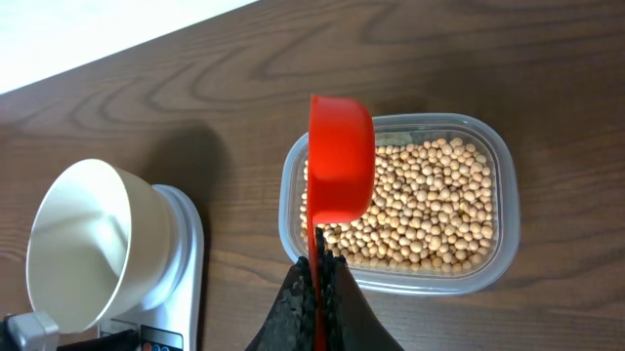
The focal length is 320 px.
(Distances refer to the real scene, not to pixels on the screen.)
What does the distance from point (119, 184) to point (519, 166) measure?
346 mm

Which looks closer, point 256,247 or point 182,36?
point 256,247

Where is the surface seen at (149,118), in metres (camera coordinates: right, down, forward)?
(-0.231, -0.080, 0.457)

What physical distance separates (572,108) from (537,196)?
0.07 metres

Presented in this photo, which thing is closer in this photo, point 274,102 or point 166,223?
point 166,223

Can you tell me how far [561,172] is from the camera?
237mm

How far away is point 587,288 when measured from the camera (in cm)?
21.8

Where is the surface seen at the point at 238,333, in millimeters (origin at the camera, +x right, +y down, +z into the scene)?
(-73, 166, 326)

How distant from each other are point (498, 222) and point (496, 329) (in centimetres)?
9.8

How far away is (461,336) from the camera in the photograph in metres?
0.24

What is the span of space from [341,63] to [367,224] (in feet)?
0.61

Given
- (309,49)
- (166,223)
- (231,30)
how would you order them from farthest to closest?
(231,30)
(309,49)
(166,223)

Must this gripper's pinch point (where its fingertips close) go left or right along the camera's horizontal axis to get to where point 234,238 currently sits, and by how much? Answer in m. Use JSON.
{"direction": "left", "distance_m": 0.083}

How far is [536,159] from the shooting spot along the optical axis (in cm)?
24.5

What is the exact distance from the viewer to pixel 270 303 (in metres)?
0.32

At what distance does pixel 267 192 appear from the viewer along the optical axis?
0.35 meters

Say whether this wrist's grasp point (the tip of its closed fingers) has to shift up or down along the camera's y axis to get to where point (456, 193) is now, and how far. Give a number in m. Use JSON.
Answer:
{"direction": "up", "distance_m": 0.021}

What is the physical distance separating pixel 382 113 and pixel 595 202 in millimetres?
176

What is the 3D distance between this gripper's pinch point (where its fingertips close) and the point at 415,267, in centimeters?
14.4

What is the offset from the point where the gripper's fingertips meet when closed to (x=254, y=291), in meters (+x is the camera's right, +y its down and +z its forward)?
(-0.057, 0.087, 0.234)

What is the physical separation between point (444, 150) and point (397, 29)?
0.16 m

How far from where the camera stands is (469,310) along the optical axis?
0.802 ft

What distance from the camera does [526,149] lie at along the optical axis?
249 mm

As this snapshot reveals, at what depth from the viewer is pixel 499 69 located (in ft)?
0.88

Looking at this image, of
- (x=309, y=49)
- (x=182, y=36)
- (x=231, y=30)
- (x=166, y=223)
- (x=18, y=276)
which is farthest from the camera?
(x=18, y=276)

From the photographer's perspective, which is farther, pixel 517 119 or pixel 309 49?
pixel 309 49

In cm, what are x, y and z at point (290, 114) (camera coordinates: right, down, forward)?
(-2.1, -6.6, 35.3)
